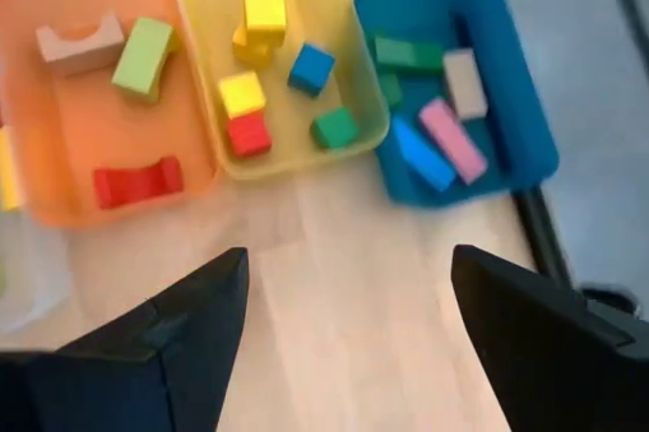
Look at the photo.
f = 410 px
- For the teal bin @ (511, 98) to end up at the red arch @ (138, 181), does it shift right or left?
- left
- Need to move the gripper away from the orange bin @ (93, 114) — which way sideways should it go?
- right
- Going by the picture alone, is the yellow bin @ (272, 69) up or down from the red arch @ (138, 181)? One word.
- up
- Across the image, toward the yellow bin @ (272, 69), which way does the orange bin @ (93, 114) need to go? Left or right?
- right
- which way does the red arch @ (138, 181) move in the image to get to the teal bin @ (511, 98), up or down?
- up
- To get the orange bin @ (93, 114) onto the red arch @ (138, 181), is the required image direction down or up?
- down
